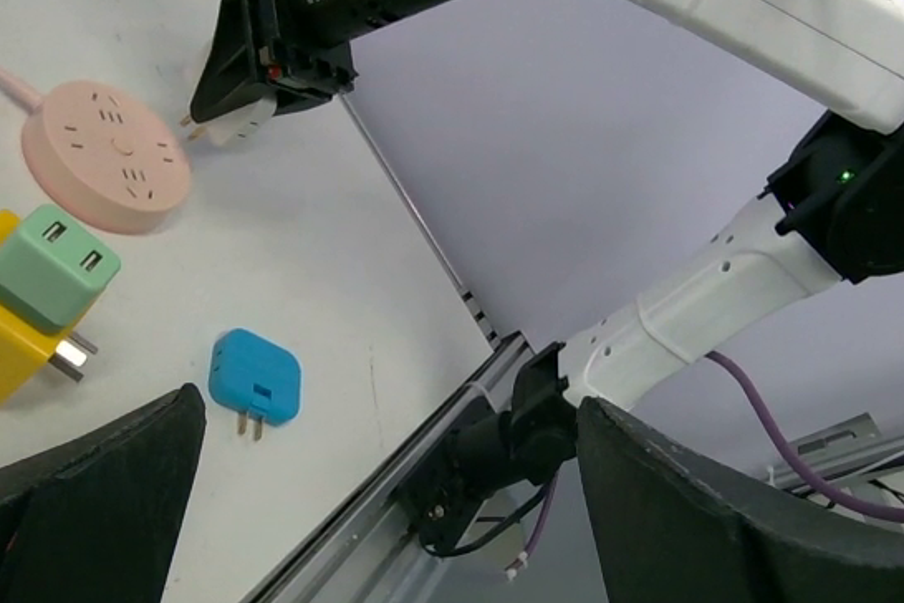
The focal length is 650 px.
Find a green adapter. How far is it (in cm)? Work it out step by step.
Location: (50, 265)
Opposite edges: (14, 312), (84, 228)
Size in the image = √((84 − 14)² + (312 − 228)²) = 109 px
Real size ≈ 4.8 cm
Distance from the camera = focal length × real size / size in the image = 650 × 4.8 / 109 = 28.6 cm
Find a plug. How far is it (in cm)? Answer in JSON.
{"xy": [232, 120], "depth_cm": 42.6}
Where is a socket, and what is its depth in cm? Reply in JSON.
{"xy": [106, 153], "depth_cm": 40.9}
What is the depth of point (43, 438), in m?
0.330
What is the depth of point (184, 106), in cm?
53.7
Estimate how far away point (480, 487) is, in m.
0.561
